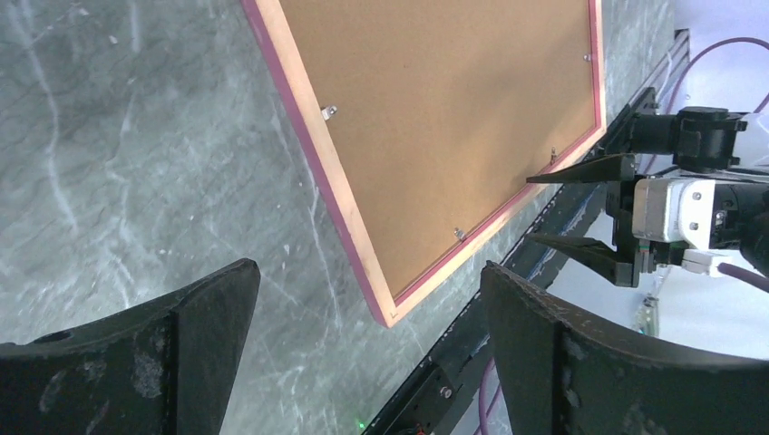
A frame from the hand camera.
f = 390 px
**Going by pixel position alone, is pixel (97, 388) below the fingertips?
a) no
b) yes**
b)

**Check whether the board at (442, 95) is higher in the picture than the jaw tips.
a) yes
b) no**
a)

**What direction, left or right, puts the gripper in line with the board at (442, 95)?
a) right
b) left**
a)

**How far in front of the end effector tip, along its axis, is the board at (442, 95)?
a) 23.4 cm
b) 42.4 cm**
a)

